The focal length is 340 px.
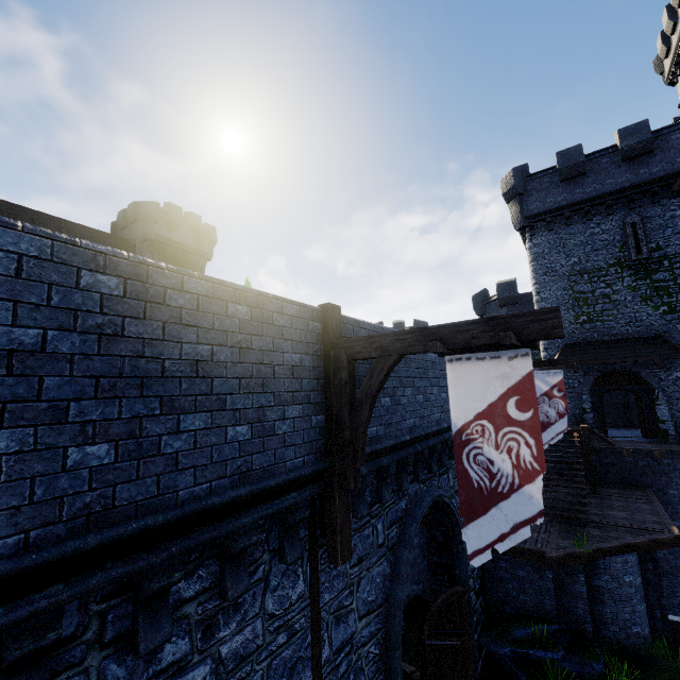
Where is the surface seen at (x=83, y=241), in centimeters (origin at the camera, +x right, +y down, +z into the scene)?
(-227, -87, 301)

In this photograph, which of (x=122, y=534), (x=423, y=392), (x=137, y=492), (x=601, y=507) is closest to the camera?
(x=122, y=534)

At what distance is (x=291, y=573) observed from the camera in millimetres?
5125

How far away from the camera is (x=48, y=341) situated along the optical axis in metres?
2.71

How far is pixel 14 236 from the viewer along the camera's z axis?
262 cm

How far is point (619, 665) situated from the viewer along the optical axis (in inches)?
384

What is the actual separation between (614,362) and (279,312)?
21.2 meters

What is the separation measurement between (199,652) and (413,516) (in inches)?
228

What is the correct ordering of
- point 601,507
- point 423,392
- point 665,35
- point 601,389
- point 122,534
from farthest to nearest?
point 665,35, point 601,389, point 601,507, point 423,392, point 122,534

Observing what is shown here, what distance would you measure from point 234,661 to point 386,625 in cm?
412

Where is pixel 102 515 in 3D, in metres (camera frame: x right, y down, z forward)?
(-1.99, 1.48, 2.86)

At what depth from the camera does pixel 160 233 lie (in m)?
32.7

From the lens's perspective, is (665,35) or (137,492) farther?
(665,35)

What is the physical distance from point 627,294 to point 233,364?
915 inches

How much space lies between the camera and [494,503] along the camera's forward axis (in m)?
4.40

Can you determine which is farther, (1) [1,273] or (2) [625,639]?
(2) [625,639]

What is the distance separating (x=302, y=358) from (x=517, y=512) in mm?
3492

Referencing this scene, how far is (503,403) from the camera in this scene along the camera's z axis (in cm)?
446

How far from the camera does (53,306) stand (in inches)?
109

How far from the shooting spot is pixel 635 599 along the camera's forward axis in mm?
11234

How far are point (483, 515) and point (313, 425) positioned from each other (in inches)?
102

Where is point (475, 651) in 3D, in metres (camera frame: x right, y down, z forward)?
(4.21, 9.69, 10.57)

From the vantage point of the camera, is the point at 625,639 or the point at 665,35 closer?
the point at 625,639
